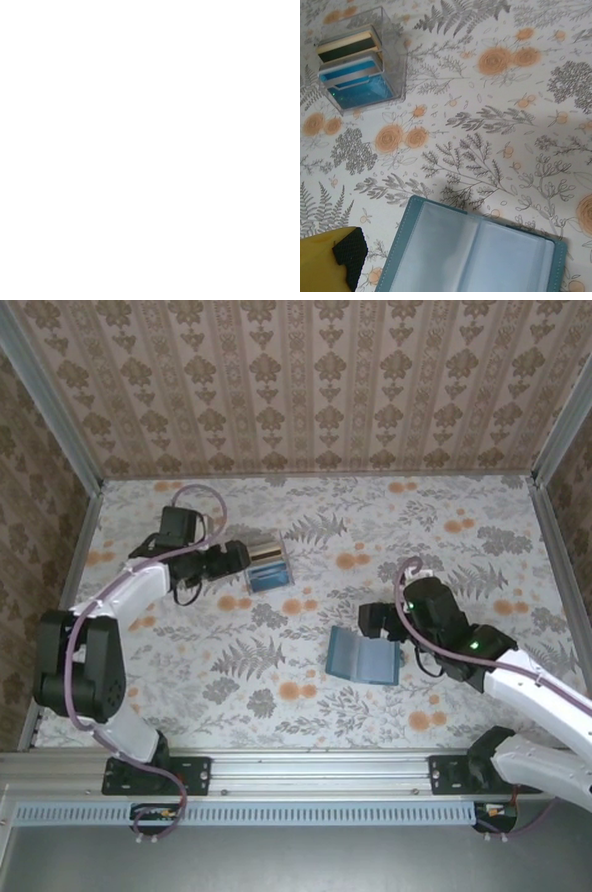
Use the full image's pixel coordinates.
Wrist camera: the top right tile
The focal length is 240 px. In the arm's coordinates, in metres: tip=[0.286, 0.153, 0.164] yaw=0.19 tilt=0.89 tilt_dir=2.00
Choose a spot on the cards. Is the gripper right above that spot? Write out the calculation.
Cards: at (350, 67)
Spot straight below the gripper: (523, 245)
Error right in the picture ≈ -0.194 m
Error up in the picture ≈ 0.211 m
Picture right, in the arm's axes = (cos(yaw), sin(yaw)) = (cos(0.19), sin(0.19)) = (0.982, 0.189)
Picture up, in the arm's axes = (-sin(yaw), cos(yaw)) = (-0.189, 0.982)
Move = error right × picture right + error up × picture up = -0.194 × (0.982, 0.189) + 0.211 × (-0.189, 0.982) = (-0.230, 0.171) m
Goal = tip + move = (0.286, 0.153) + (-0.230, 0.171) = (0.056, 0.324) m
Distance to move = √((-0.230)² + 0.171²) = 0.287 m
Lined up (within 0.02 m)? 0.287 ≥ 0.02, so no
